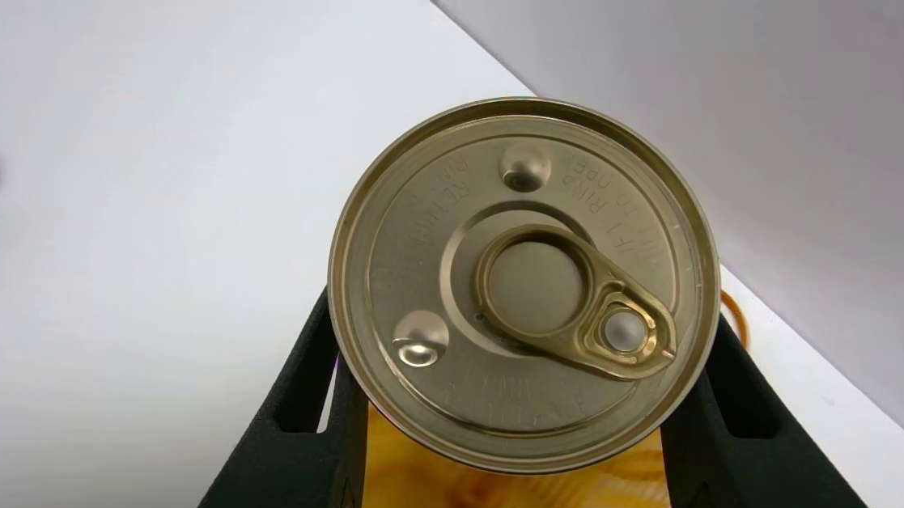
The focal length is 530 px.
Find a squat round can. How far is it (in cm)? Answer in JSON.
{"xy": [522, 288], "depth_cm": 9.0}
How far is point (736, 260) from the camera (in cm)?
26.3
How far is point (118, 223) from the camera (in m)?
0.234
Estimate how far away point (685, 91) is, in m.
0.217
